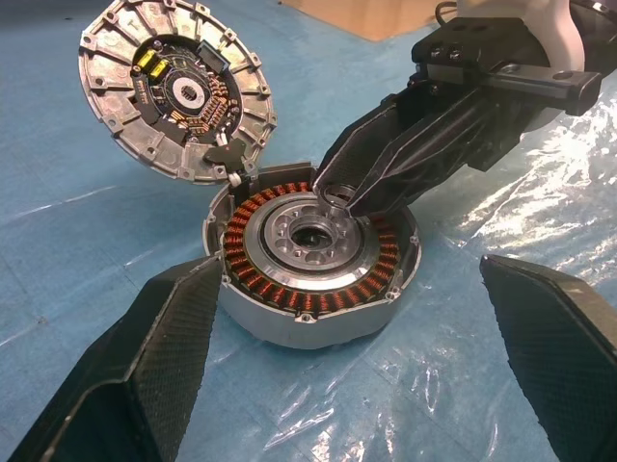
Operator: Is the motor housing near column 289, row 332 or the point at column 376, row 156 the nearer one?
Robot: the motor housing near column 289, row 332
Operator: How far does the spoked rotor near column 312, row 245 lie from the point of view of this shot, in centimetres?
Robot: 16.3 centimeters
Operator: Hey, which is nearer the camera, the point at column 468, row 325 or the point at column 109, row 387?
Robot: the point at column 109, row 387
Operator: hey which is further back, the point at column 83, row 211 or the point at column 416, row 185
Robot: the point at column 83, row 211
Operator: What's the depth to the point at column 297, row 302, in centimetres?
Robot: 14.5 centimeters
